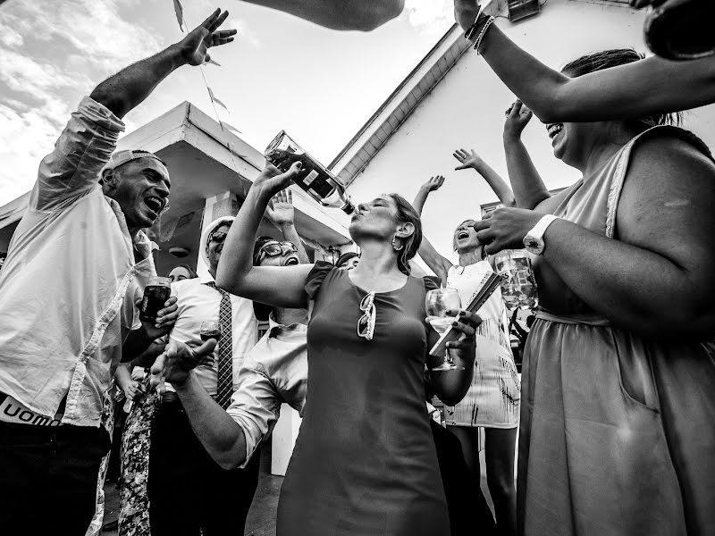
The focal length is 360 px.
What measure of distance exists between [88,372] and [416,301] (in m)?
1.41

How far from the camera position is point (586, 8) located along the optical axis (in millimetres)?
6301

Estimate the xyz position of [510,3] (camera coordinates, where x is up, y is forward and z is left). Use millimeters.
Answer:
(5022, 6767, -2917)

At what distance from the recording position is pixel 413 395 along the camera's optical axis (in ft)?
4.43

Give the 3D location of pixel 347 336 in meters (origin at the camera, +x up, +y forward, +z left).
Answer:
(-0.26, 1.38, 0.04)

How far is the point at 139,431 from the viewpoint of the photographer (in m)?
2.29

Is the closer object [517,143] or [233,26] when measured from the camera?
[517,143]

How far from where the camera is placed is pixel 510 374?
107 inches

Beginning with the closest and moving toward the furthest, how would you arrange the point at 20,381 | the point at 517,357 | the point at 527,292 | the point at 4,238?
the point at 527,292, the point at 20,381, the point at 517,357, the point at 4,238

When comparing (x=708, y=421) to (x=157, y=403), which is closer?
(x=708, y=421)

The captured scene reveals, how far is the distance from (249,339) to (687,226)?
2.40 m

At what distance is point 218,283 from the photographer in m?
1.59

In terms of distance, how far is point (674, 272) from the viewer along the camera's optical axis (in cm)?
74

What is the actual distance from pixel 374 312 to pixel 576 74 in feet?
3.52

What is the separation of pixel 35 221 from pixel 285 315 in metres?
1.27

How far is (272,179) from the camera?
162cm

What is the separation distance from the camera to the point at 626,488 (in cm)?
75

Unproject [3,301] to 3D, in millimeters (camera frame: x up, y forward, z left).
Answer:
(-131, 1435, 1376)

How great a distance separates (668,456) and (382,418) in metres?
0.78

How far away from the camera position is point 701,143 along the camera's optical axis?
88cm

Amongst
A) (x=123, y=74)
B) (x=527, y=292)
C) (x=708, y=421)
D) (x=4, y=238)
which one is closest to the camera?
(x=708, y=421)

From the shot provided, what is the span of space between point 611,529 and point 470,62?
819cm

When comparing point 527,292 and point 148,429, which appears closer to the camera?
point 527,292
